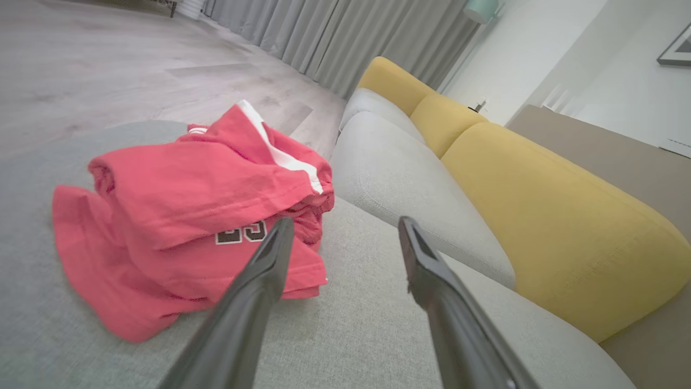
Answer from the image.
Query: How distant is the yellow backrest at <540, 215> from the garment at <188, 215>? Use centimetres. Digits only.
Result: 97.6
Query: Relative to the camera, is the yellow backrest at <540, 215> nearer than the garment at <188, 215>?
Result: no
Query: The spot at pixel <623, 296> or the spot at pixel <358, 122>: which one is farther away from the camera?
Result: spot at pixel <358, 122>
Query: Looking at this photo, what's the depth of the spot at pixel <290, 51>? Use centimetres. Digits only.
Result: 324.1
